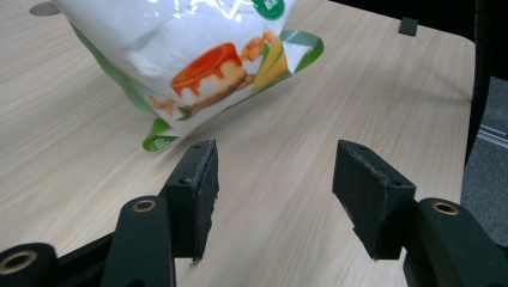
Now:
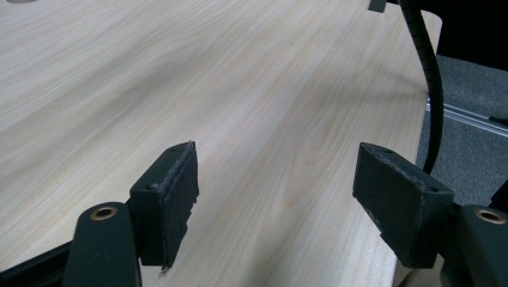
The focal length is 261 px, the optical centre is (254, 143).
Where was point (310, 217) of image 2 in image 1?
[352, 277]
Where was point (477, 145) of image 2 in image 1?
[492, 161]
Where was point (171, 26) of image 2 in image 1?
hidden
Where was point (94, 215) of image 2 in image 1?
on the gripper
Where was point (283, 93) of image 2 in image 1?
[315, 128]
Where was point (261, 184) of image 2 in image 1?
[298, 236]
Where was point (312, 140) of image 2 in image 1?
hidden
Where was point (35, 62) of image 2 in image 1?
[57, 83]
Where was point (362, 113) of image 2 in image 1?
[400, 153]
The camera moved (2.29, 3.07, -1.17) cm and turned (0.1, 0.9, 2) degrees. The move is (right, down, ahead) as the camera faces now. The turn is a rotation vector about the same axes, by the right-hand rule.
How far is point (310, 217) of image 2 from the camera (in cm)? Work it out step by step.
Match in image 1: (352, 277)
Lens distortion: small
With the camera's turn undone = (352, 277) rotated by (-0.1, -0.9, -2) degrees = (352, 273)
Parallax in y = 273 - 217 = 56 px
Pixels from centre = 273 - 143 = 130 px
Depth = (focal length * move down - pixels from centre * move ahead) / parallax = (261 * 3.07 - 130 * (-1.17)) / 56 = (801.27 - (-152.1)) / 56 = 953.37 / 56 = 17.0 cm
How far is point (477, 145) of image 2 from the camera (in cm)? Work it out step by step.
Match in image 1: (492, 161)
Lens distortion: small
With the camera's turn undone = (492, 161) rotated by (-0.1, -0.9, -2) degrees = (485, 153)
Parallax in x = 485 - 477 = 8 px, too small to triangulate
Estimated depth: about 101.8 cm
